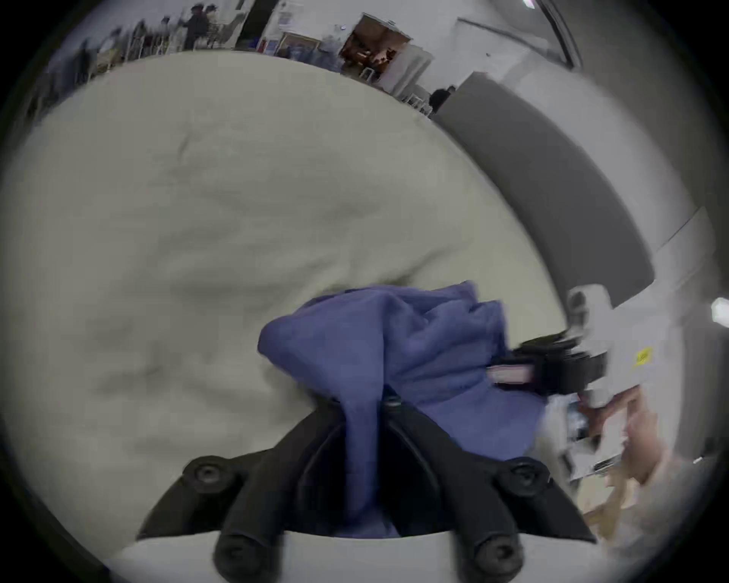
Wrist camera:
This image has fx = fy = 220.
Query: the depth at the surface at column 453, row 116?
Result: 94.0 centimeters
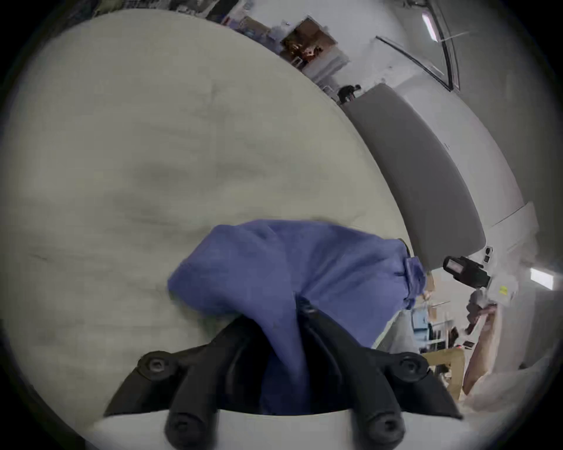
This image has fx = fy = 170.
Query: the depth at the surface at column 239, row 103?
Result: 21.7 centimeters
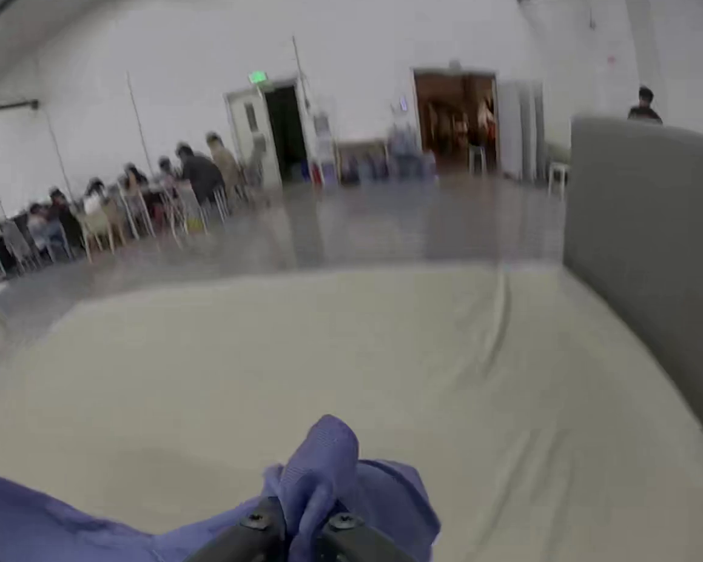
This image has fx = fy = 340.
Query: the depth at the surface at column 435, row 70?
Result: 579.9 centimeters
